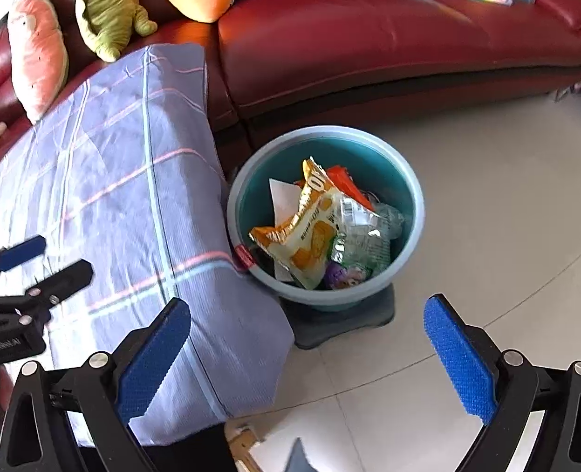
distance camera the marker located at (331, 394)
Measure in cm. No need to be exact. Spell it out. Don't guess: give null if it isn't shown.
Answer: null
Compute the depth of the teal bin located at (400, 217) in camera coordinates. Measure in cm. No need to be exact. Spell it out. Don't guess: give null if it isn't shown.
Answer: thirty-five centimetres
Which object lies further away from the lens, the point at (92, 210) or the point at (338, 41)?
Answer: the point at (338, 41)
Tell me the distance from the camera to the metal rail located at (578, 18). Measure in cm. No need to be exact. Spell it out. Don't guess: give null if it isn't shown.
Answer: null
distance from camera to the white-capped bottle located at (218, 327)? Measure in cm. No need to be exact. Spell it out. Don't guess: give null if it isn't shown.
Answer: null
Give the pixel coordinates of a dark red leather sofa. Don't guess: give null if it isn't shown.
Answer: (381, 30)
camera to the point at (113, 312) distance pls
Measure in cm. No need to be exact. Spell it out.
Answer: twenty-five centimetres
